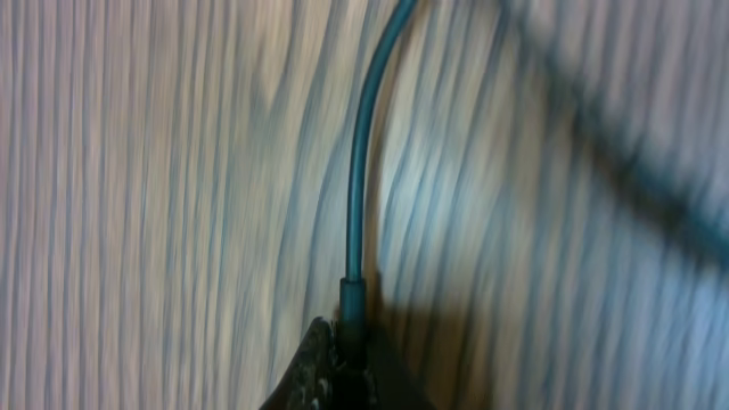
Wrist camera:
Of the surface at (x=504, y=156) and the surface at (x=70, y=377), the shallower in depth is the surface at (x=504, y=156).
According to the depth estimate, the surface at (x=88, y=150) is 5.4 inches from the camera.
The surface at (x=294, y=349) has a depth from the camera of 4.4 inches.
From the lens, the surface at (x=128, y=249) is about 5.2 inches away.
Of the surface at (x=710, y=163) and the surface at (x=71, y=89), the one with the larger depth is the surface at (x=71, y=89).
